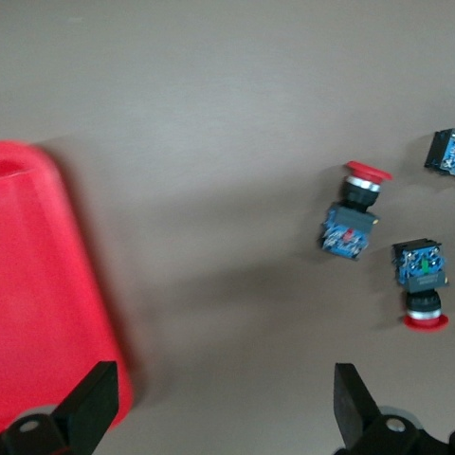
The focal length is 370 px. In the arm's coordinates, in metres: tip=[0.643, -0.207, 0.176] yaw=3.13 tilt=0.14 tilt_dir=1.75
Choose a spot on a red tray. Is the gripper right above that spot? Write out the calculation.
Red tray: at (11, 284)
Spot straight below the gripper: (233, 256)
Gap right in the image ≈ -0.202 m
Gap up in the image ≈ -0.020 m
Image right, in the arm's axes = (cos(yaw), sin(yaw)) = (cos(3.13), sin(3.13)) = (-1.000, 0.012)
Image up, in the arm's axes = (-sin(yaw), cos(yaw)) = (-0.012, -1.000)
Move = gap right * image right + gap up * image up = -0.202 * (-1.000, 0.012) + (-0.020) * (-0.012, -1.000) = (0.202, 0.018) m
New position = tip + move = (0.643, -0.207) + (0.202, 0.018) = (0.845, -0.189) m
Distance to move = sqrt(0.202^2 + 0.018^2) = 0.203 m
Lined up (within 0.02 m)? 0.203 >= 0.02, so no
